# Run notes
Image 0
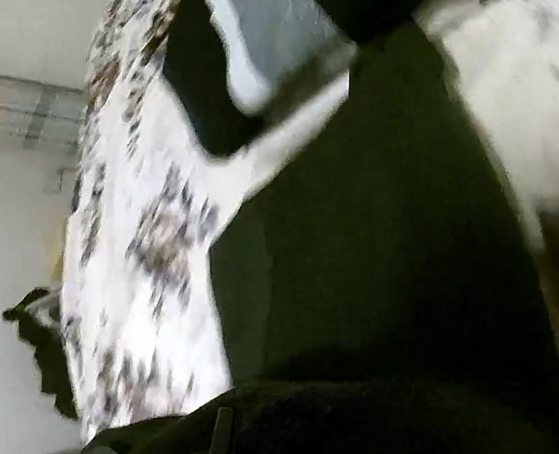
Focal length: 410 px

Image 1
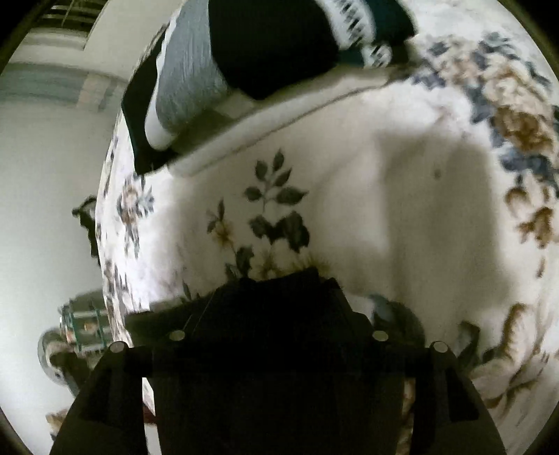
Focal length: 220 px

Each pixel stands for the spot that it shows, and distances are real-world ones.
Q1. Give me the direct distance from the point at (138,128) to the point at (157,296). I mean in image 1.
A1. about 0.2 metres

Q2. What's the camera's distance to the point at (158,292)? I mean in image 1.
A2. about 0.2 metres

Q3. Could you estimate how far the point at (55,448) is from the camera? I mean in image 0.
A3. about 1.4 metres

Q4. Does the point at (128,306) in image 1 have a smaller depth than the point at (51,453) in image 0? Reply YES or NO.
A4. YES

